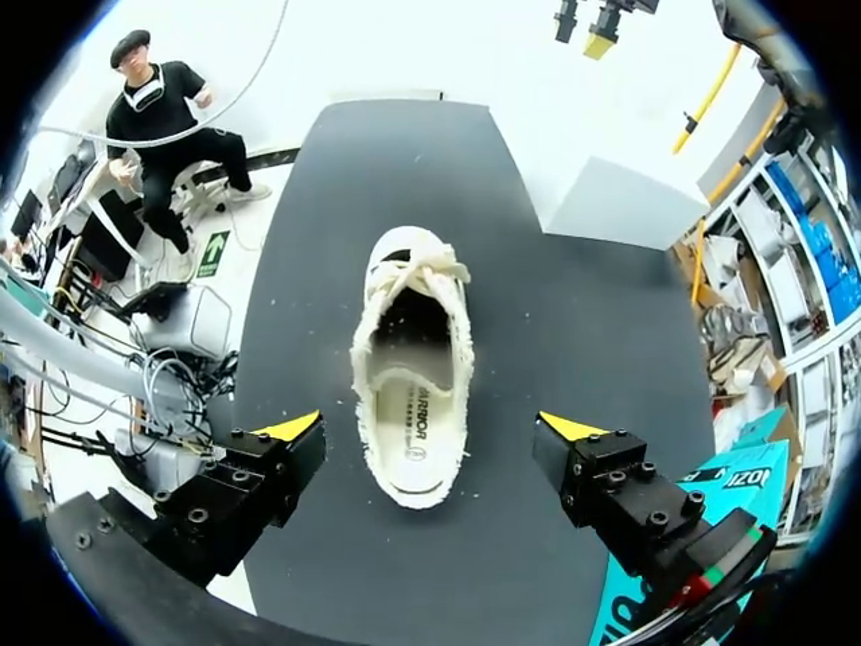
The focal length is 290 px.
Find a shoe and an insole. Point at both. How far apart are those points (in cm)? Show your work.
Shoe: pixel (410, 355), depth ≈ 20.7 cm
Insole: pixel (417, 427), depth ≈ 22.2 cm
Difference across the image ≈ 6.2 cm
Depth difference = 22.2 − 20.7 = 1.5 cm
Total distance = √(difference across the image² + depth difference²) = √(6.2² + 1.5²) = 6.4 cm
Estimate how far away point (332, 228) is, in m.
0.328
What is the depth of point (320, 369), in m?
0.261
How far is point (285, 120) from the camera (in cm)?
115.0
